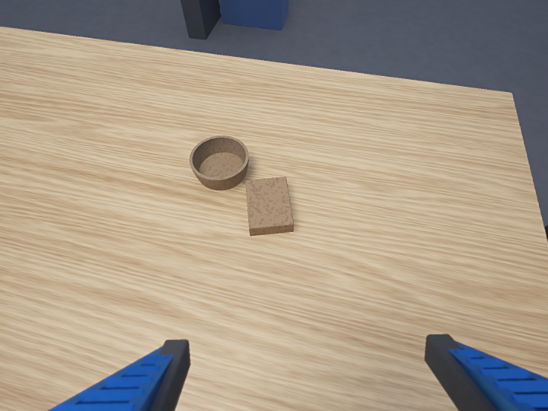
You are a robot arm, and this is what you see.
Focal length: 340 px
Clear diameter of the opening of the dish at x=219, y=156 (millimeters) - 59 millimeters
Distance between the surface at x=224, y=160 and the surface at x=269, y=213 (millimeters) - 101 millimeters
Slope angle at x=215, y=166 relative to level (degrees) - 0 deg
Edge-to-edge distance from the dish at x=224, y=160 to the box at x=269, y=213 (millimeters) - 8 millimeters
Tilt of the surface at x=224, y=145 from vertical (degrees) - 10 deg
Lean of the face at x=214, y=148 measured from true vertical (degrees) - 11 deg
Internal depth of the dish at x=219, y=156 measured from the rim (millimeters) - 22 millimeters
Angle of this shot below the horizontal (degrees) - 56 deg
